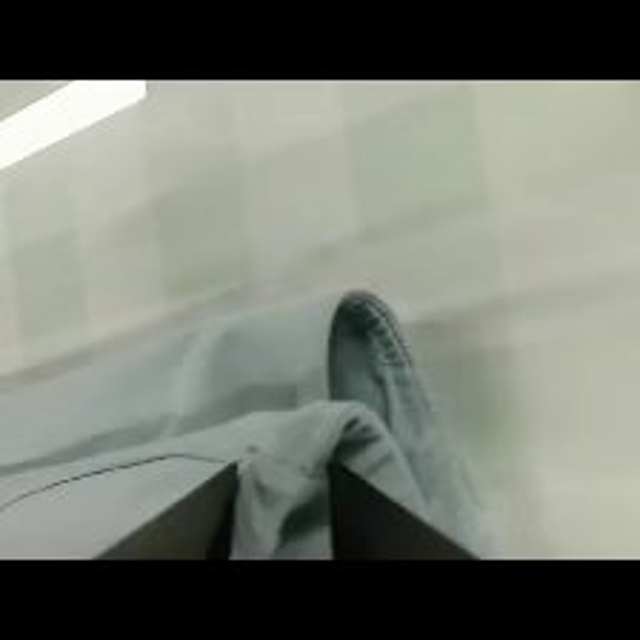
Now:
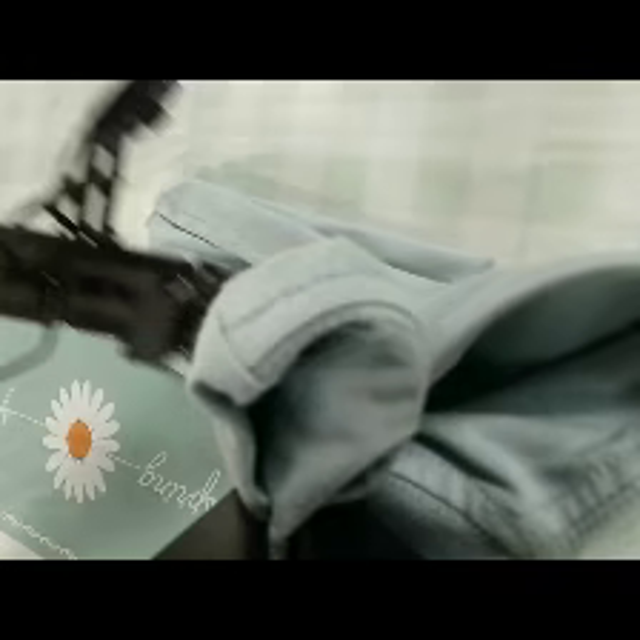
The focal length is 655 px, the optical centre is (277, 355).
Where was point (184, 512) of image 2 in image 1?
out of view
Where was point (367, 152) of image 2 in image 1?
out of view
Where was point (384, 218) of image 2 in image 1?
out of view
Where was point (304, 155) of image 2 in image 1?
out of view
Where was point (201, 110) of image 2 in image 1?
out of view
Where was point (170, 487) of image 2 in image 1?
out of view
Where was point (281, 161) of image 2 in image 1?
out of view
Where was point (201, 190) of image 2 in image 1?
out of view
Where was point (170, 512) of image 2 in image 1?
out of view
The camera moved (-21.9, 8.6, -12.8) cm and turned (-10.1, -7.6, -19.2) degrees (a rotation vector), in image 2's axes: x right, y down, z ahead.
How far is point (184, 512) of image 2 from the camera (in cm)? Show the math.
In image 1: out of view, so can't triangulate
Estimated depth ≈ 58.7 cm
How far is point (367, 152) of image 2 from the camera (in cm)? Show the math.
In image 1: out of view, so can't triangulate
Estimated depth ≈ 48.0 cm
